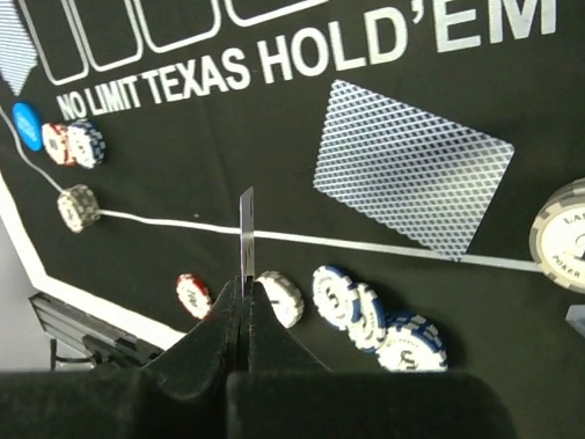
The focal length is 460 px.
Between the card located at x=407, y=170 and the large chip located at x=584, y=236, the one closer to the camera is the large chip.
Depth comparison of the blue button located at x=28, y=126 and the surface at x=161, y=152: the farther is the blue button located at x=28, y=126.
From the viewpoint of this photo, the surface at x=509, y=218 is 19.8 centimetres away.
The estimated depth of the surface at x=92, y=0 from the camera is 31.2 centimetres.
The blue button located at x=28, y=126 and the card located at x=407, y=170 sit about 40.7 centimetres from each other.
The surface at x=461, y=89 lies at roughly 18.9 centimetres from the camera.
